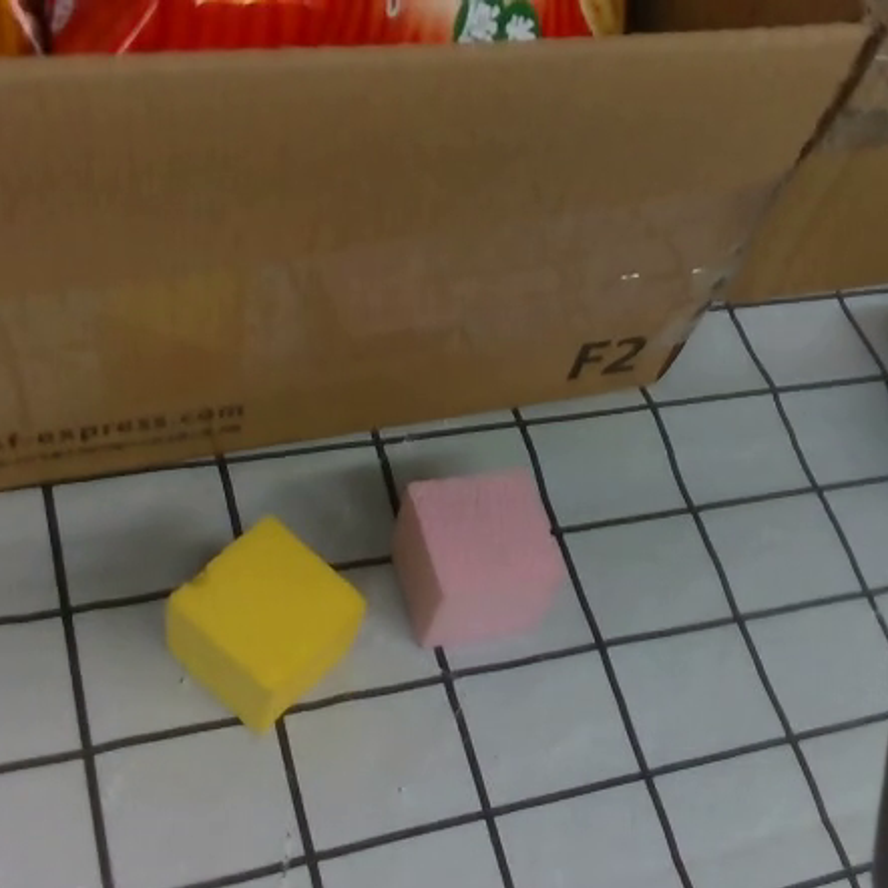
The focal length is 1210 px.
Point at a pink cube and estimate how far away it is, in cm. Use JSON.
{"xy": [477, 553], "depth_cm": 32.7}
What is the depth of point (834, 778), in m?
0.357
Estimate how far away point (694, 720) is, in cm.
35.6
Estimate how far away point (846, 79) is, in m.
0.292
